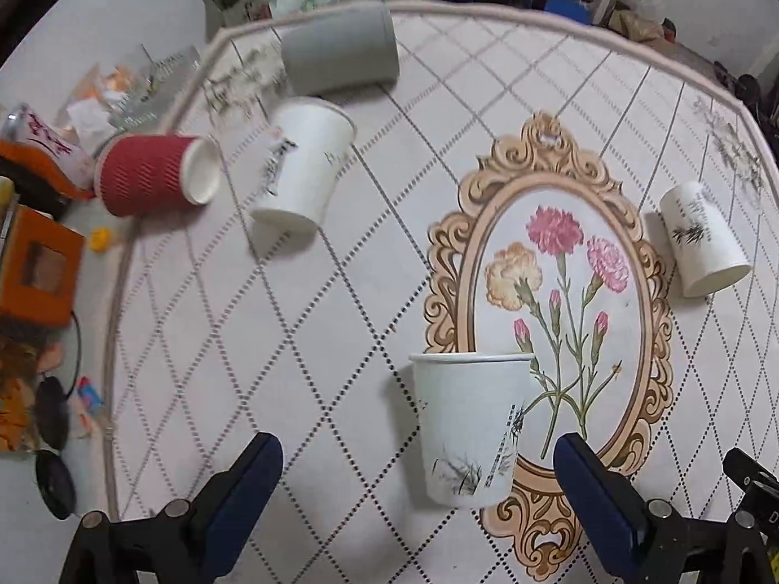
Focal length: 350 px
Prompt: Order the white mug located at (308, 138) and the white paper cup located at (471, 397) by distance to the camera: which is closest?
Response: white paper cup

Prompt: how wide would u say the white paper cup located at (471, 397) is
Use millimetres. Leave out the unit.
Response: 55

